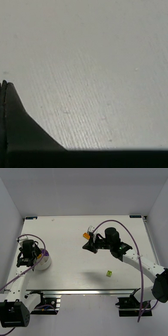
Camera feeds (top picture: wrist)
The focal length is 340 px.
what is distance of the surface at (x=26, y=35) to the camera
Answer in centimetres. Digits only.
40.6

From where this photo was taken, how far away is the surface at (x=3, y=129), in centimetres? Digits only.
9.2

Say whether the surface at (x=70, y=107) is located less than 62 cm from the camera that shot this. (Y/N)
Y

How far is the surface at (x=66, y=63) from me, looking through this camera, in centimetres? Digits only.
40.4

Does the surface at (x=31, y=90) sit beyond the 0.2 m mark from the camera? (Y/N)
Y

